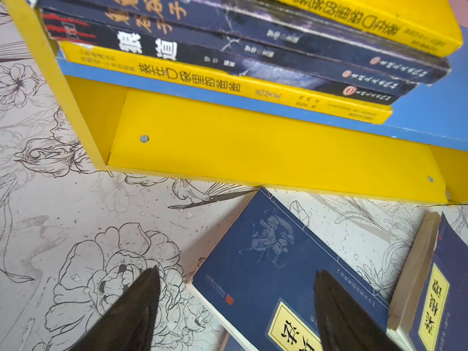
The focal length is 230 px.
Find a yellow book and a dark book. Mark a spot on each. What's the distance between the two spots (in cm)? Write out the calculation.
Yellow book: pixel (138, 65), depth ≈ 12.5 cm
Dark book: pixel (75, 29), depth ≈ 10.7 cm
Difference in the image plane ≈ 2.4 cm
Depth difference = 12.5 − 10.7 = 1.8 cm
Straight-line distance = √(difference in the image plane² + depth difference²) = √(2.4² + 1.8²) = 3.0 cm
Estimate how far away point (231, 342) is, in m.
0.206
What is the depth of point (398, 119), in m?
0.186
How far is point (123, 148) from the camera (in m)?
0.251
